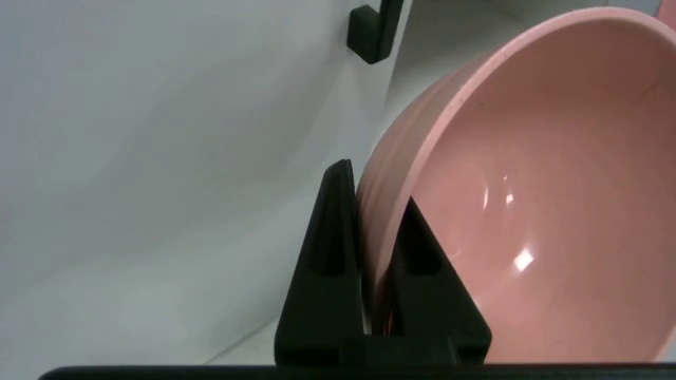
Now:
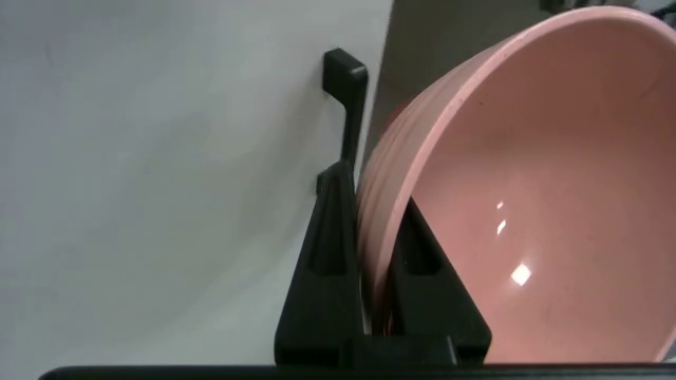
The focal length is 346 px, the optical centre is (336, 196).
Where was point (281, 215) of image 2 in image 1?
[286, 71]
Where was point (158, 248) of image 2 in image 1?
[115, 79]
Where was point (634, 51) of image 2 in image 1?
on the gripper
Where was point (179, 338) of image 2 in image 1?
[163, 215]
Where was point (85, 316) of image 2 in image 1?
[24, 161]
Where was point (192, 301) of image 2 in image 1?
[175, 170]
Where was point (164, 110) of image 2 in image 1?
out of view
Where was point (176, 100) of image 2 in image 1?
out of view
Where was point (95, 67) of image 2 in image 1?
out of view
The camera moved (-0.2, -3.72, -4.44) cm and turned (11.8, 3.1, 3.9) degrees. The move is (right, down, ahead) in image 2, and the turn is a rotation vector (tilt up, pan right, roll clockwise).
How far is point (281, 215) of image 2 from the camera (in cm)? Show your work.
Match in image 1: (286, 71)
Lens distortion: small
Corrected for the turn = (286, 71) rotated by (-11.8, -3.1, -3.9) degrees = (264, 150)
Disparity in y = 150 − 215 = -65 px
Pixels from centre = 150 − 196 = -46 px
Depth = (focal length × move down − pixels from centre × move ahead) ÷ disparity = (346 × (-3.72) − (-46) × (-4.44)) ÷ (-65) = (-1287.12 − 204.24) ÷ (-65) = -1491.36 ÷ (-65) = 22.9 cm
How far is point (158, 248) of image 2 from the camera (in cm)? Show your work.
Match in image 1: (115, 79)
Lens distortion: small
Corrected for the turn = (115, 79) rotated by (-11.8, -3.1, -3.9) degrees = (93, 167)
Disparity in y = 167 − 248 = -81 px
Pixels from centre = 167 − 196 = -29 px
Depth = (focal length × move down − pixels from centre × move ahead) ÷ disparity = (346 × (-3.72) − (-29) × (-4.44)) ÷ (-81) = (-1287.12 − 128.76) ÷ (-81) = -1415.88 ÷ (-81) = 17.5 cm
